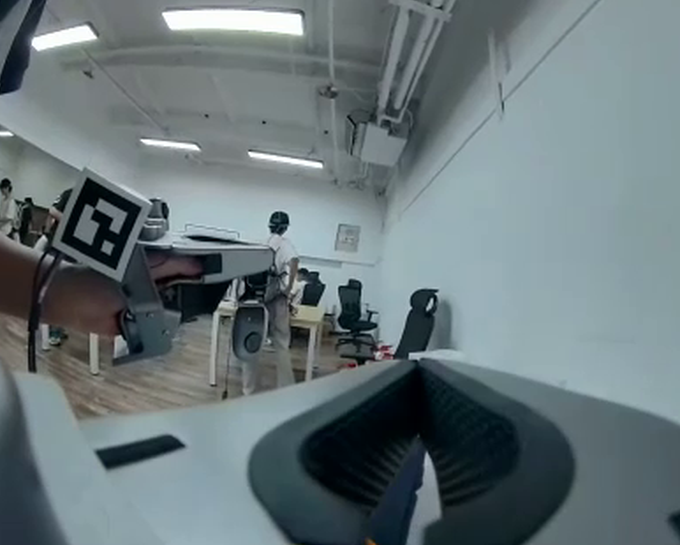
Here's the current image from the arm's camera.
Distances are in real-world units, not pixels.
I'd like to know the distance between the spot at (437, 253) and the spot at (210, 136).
4.28m
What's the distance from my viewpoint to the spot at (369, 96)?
2.67m
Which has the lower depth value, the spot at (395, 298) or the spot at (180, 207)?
the spot at (395, 298)
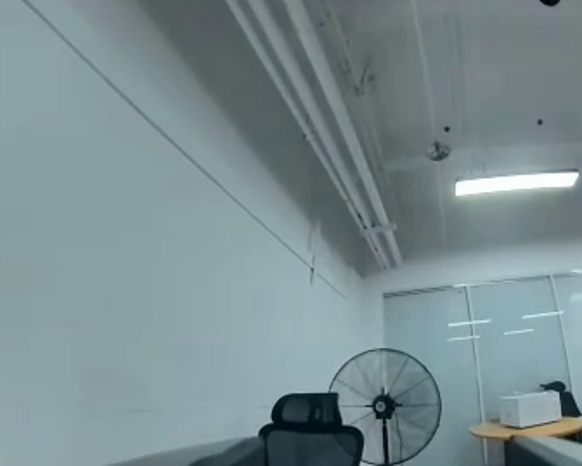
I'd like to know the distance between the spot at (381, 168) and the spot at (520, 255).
1.92m
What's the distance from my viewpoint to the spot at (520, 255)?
2.25m
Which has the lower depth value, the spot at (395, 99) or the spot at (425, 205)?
the spot at (395, 99)
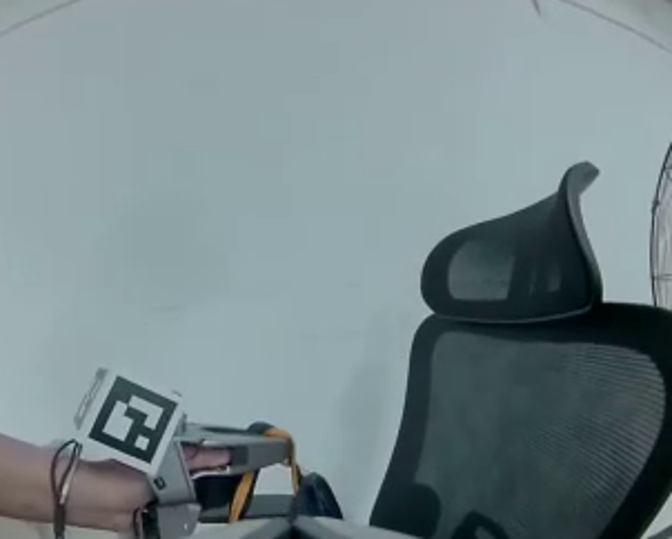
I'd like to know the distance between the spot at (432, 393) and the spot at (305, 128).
0.67m
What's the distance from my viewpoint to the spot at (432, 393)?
0.52m
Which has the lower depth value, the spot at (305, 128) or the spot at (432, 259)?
the spot at (432, 259)
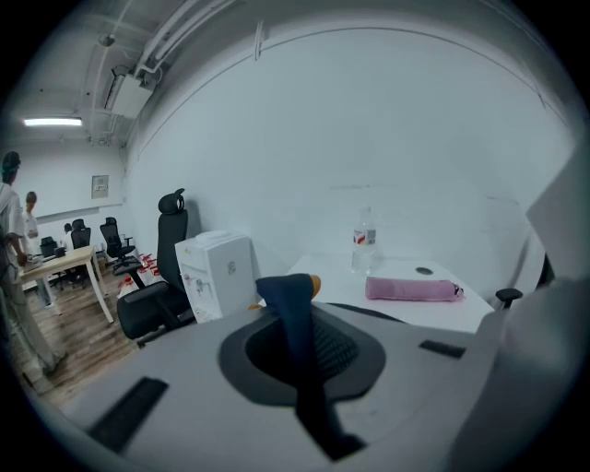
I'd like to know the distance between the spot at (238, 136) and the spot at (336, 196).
0.66m
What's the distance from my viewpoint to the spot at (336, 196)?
0.57m
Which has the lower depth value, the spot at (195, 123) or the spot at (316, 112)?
the spot at (316, 112)
